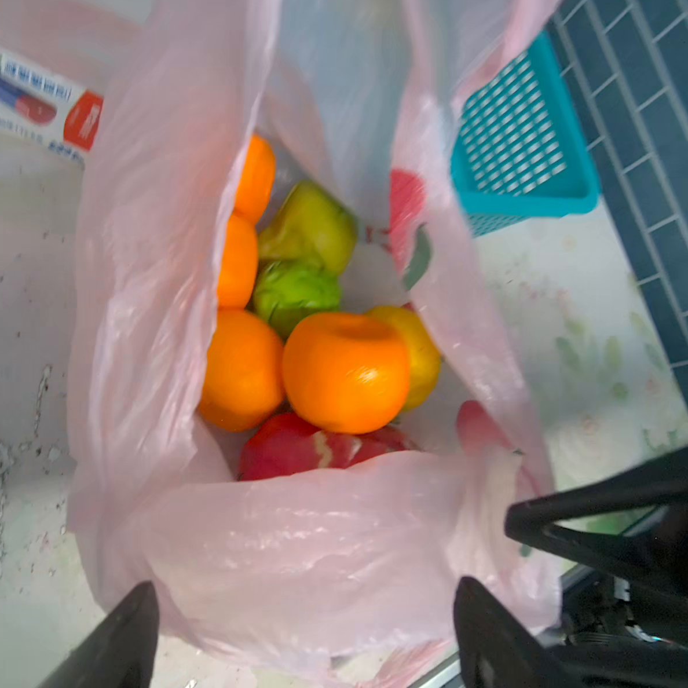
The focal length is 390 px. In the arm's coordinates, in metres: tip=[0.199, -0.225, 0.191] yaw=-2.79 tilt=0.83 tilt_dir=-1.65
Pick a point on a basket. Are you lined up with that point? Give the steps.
Basket: pixel (524, 172)
Where the gripper would land if lowered vertically: (236, 561)
Error right in the picture: about 0.305 m
Error up in the picture: about 0.311 m
Picture right, in the arm's axes = (cos(yaw), sin(yaw)) = (cos(-2.79), sin(-2.79)) = (-0.939, -0.344)
Picture up, in the arm's axes = (-sin(yaw), cos(yaw)) = (0.344, -0.939)
Move = error right * picture right + error up * picture up = 0.305 * (-0.939, -0.344) + 0.311 * (0.344, -0.939) = (-0.179, -0.397) m
Goal = tip + move = (0.199, -0.225) + (-0.179, -0.397) = (0.020, -0.622) m
Length of the move = sqrt((-0.179)^2 + (-0.397)^2) = 0.435 m
Lined up (within 0.02 m)? 0.435 >= 0.02, so no
